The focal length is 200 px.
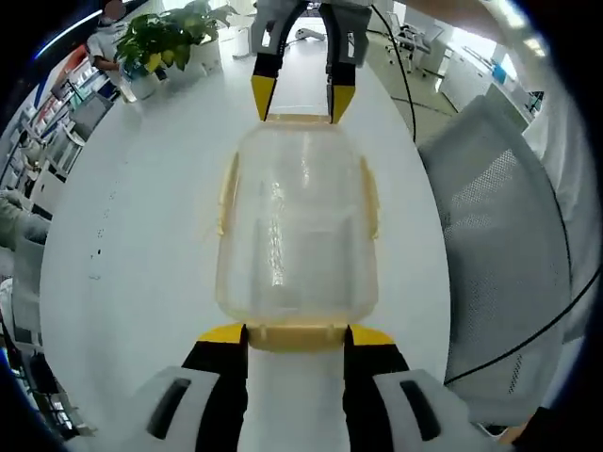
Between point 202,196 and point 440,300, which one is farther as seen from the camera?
point 202,196

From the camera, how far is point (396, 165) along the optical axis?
27.2 centimetres

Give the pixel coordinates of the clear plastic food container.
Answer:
[297,226]

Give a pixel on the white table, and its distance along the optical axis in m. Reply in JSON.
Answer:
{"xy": [132, 226], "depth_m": 0.255}

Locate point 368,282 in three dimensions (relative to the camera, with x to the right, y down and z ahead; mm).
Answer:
(78, 58, 213)

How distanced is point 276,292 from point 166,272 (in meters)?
0.175

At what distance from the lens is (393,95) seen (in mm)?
1592

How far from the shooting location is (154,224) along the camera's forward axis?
0.253m

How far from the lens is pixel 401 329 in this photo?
0.193m

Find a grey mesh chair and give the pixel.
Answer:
(499, 254)

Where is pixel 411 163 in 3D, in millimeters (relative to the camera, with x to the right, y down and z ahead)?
(180, -111, 274)

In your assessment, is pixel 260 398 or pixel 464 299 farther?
pixel 464 299

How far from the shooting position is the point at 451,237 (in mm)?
242

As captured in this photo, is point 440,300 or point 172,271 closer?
point 440,300

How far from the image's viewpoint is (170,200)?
0.874ft

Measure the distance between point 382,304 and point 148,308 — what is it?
0.313 metres

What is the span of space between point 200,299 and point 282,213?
5.85 inches

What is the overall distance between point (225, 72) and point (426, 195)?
630mm

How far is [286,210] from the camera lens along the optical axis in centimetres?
19.1

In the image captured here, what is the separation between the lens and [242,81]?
1.280 ft
